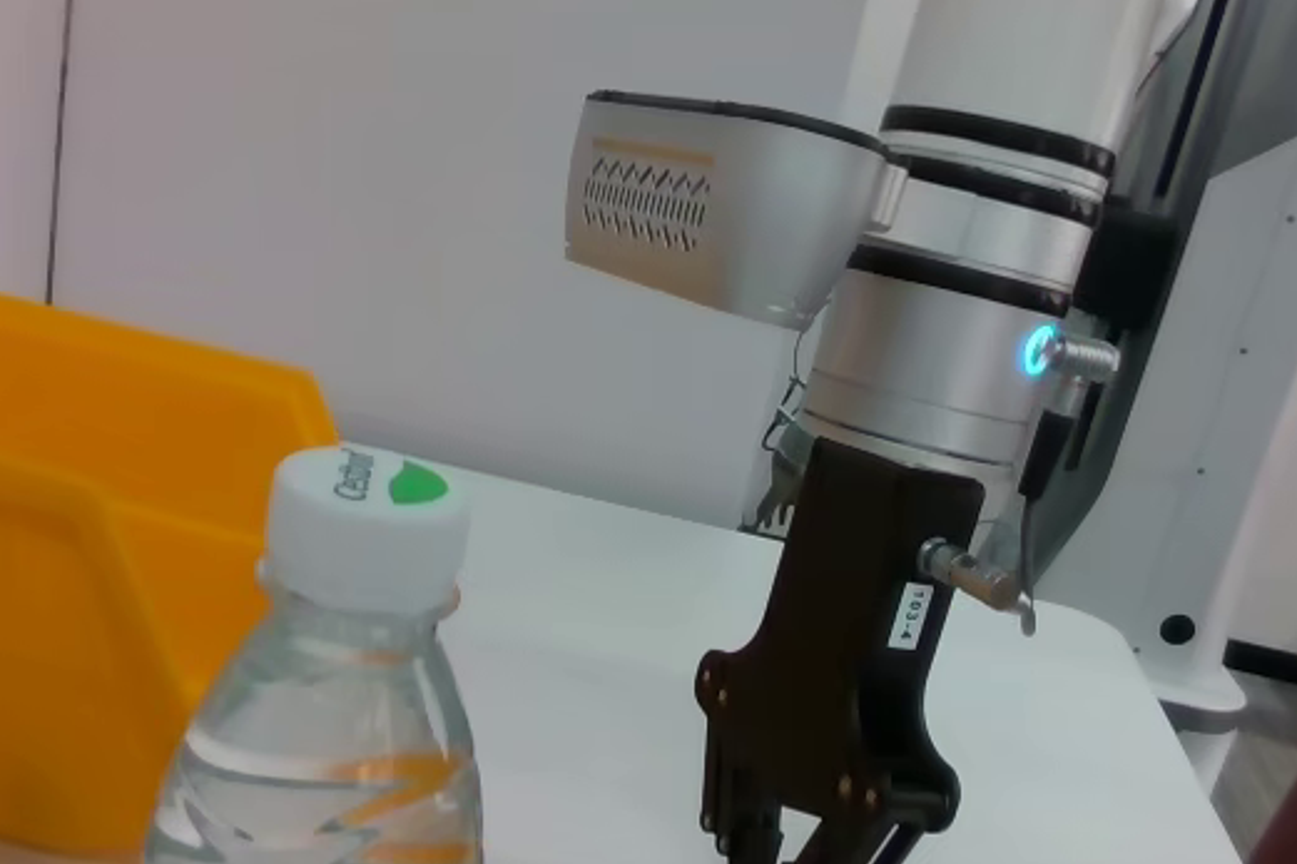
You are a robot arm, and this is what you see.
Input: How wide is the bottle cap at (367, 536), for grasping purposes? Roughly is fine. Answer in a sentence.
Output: It's about 30 millimeters across.
